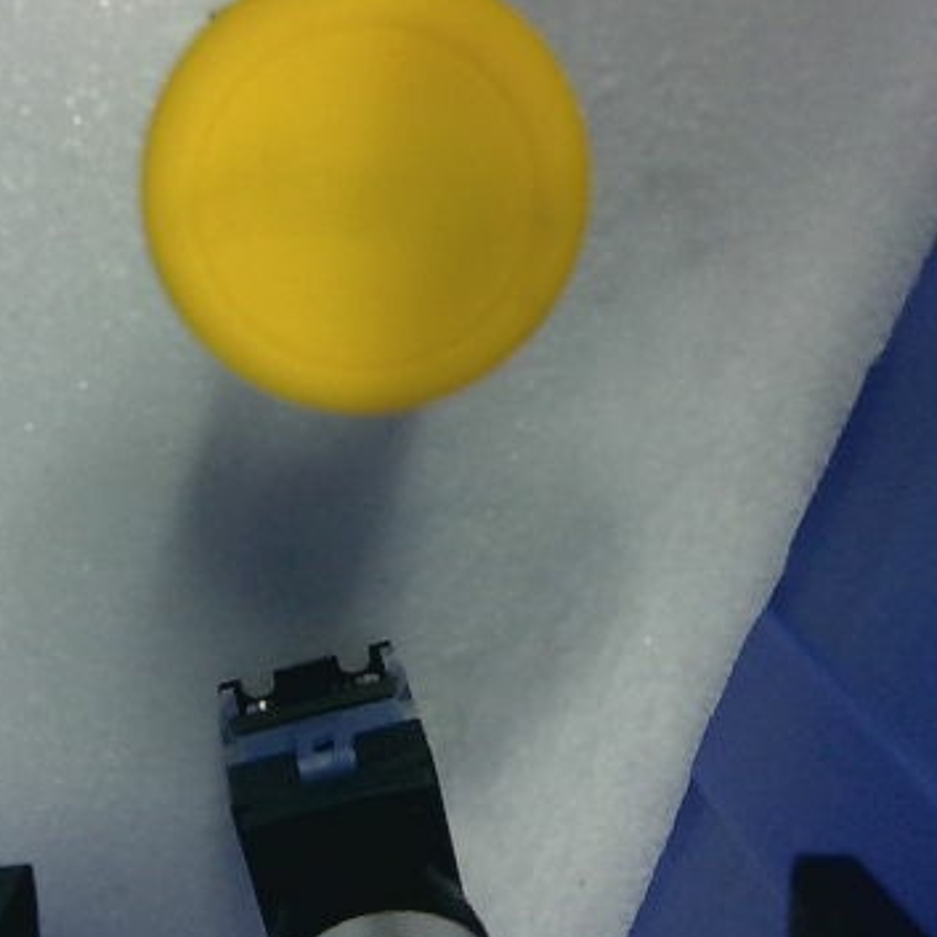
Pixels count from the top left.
Measure the sideways offset of the yellow button from the jaws. Measure in centimetres.
left by 0.7
Up-down offset from the TCP line to the yellow button, per the wrist camera? Measure in centimetres.
up by 8.9
